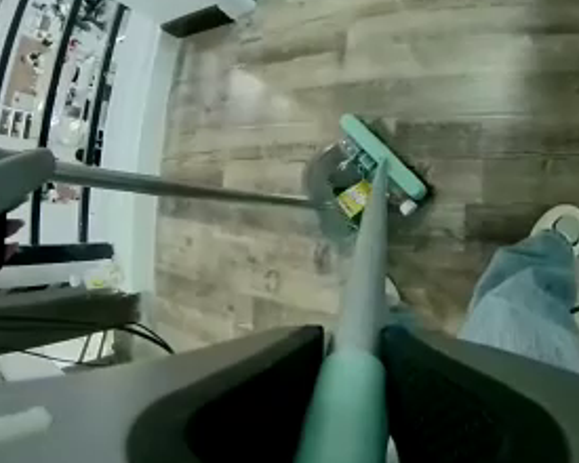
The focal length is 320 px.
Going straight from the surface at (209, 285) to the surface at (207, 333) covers 16.5 centimetres.
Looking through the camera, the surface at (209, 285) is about 104.0 centimetres away.
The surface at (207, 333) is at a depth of 105.9 centimetres.
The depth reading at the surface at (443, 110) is 62.4 centimetres.
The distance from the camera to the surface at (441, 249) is 65.1 centimetres.
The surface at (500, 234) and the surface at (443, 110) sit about 30.9 centimetres from each other.
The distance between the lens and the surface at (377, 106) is 70.9 centimetres.
